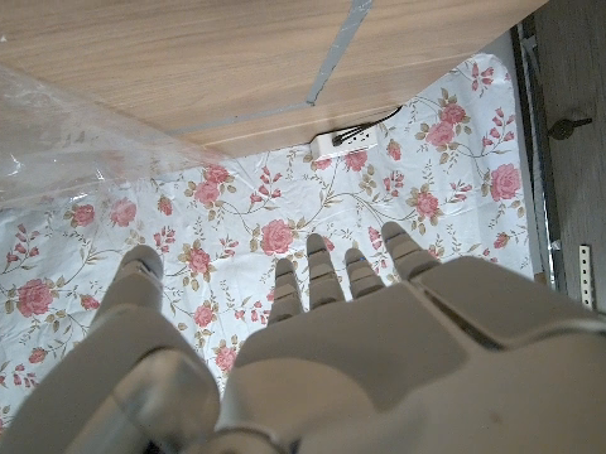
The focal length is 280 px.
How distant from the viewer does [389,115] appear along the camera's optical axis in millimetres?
590

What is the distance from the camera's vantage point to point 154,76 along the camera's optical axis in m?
0.242

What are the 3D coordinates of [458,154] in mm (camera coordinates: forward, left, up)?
(711, -369, 158)

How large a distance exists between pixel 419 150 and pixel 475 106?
0.477 ft

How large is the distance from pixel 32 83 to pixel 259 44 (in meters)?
0.177

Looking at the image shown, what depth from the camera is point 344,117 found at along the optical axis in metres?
0.552

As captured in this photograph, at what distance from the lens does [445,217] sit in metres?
0.741

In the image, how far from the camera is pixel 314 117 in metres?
0.502

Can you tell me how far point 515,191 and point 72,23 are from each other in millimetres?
867

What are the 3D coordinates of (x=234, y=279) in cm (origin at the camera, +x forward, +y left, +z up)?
(68.6, 17.5, -12.1)

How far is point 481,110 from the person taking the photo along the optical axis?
69.9 cm

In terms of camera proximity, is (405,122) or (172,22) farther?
(405,122)

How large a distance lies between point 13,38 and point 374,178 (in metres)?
0.665

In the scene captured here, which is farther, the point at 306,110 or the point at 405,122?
the point at 405,122

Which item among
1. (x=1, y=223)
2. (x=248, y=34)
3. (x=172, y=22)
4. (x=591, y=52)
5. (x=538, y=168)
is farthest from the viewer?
(x=538, y=168)

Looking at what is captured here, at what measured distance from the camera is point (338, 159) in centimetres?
70.7

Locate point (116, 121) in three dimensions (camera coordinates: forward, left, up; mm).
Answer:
(288, 201, 104)

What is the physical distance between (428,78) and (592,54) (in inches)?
49.50

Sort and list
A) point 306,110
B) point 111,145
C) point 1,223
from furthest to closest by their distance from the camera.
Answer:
point 1,223 > point 306,110 > point 111,145

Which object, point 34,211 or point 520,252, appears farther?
point 520,252

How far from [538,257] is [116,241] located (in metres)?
1.962

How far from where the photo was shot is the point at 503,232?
2.416 ft

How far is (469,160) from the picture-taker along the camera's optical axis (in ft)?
2.339
